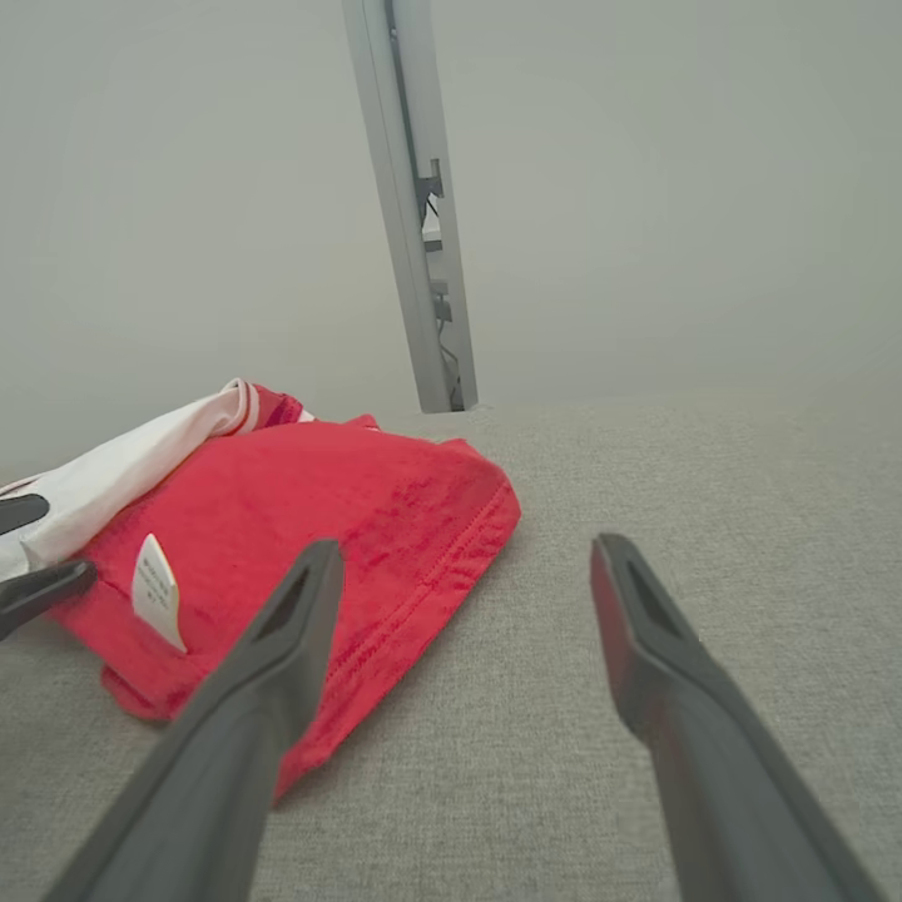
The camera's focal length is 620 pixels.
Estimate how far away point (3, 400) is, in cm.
75.8
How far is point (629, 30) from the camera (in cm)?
52.3
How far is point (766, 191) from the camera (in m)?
0.58
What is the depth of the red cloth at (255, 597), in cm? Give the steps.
Real span ≈ 13.1 cm
Edges: (149, 716), (400, 437)
Span in pixels = √((400 - 149)² + (716 - 437)²) = 375 px
Depth = focal length · real span / span in pixels = 620 · 13.1 / 375 = 21.7 cm
